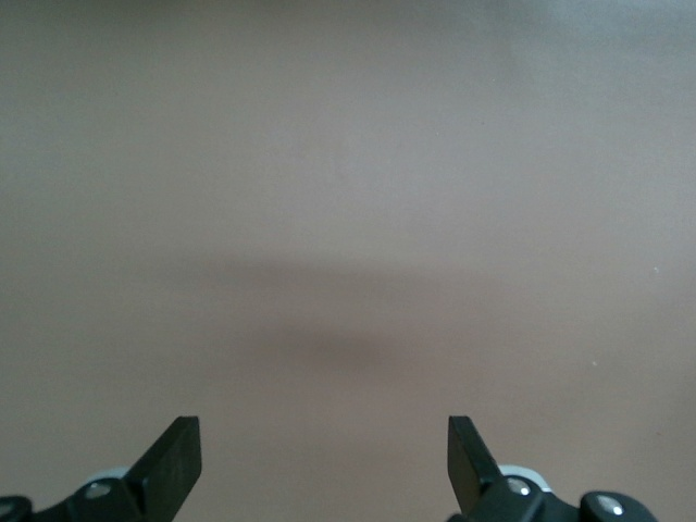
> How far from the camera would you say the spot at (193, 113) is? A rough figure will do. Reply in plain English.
Around 45 centimeters.
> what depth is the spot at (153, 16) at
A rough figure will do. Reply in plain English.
44 centimeters from the camera.
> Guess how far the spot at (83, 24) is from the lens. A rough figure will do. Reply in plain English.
Depth: 44 centimeters.
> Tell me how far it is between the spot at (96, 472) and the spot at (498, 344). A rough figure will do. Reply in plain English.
approx 50 centimeters
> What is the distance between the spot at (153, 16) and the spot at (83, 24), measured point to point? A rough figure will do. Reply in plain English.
approx 8 centimeters
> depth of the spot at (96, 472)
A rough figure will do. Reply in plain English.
The spot at (96, 472) sits about 50 centimeters away.
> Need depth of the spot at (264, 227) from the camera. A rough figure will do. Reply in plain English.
It's 47 centimeters away.
